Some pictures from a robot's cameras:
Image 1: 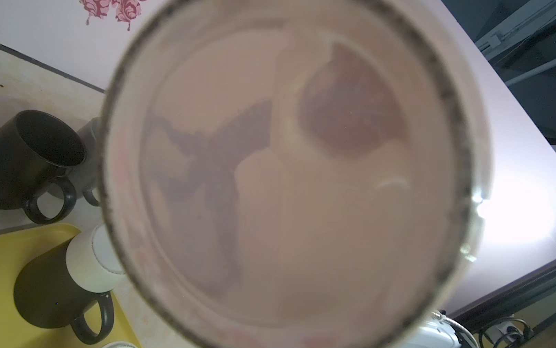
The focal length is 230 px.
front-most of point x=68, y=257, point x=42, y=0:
Point x=68, y=257.
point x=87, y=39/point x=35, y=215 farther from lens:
Point x=87, y=39.
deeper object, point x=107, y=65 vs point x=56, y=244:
Point x=107, y=65.
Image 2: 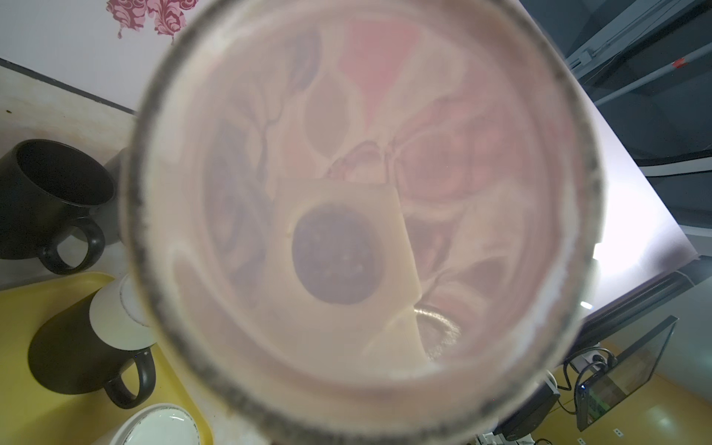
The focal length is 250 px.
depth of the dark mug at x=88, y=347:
23.1 cm.
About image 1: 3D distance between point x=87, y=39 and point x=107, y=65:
8.6 cm.
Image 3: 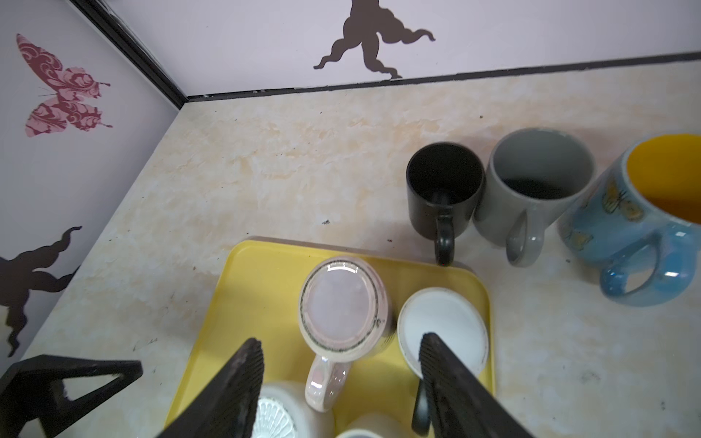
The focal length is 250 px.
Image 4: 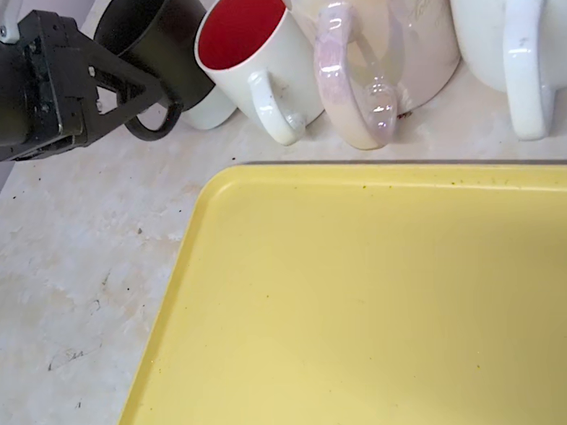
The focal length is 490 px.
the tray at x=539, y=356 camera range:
23.1 cm.
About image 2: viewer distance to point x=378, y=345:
13.0 cm.
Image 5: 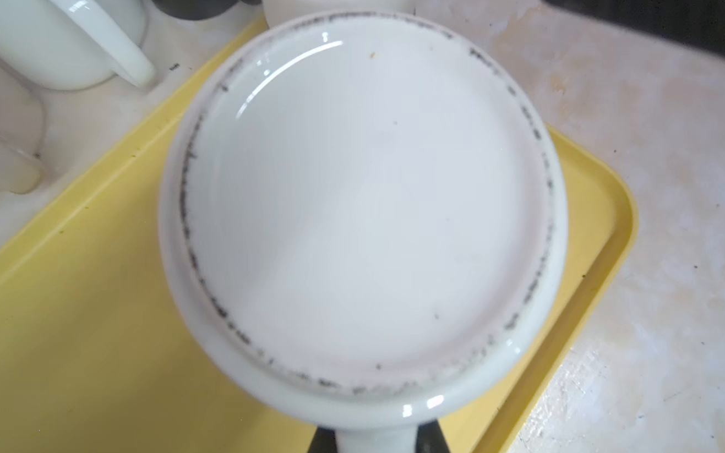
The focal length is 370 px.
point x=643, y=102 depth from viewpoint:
24.3 cm.
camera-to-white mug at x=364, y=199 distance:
7.2 cm.
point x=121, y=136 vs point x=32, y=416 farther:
Point x=121, y=136.
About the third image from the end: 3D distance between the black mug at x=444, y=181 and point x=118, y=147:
76.7 cm.
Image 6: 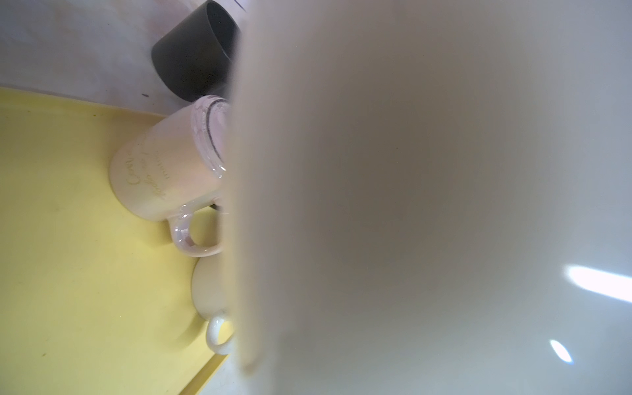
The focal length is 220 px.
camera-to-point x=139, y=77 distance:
25.6 cm.
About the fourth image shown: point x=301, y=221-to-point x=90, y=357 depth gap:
6.3 cm.
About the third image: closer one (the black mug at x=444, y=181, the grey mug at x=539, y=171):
The grey mug.
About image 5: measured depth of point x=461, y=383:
6.4 cm.
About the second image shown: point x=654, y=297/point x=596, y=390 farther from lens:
Point x=654, y=297.
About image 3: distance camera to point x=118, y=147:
62.0 cm.
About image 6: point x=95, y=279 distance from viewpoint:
17.6 cm.
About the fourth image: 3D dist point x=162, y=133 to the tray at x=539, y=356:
29.4 cm.
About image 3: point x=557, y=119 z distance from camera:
36.0 cm.
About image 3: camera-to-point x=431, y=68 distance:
48.8 cm.
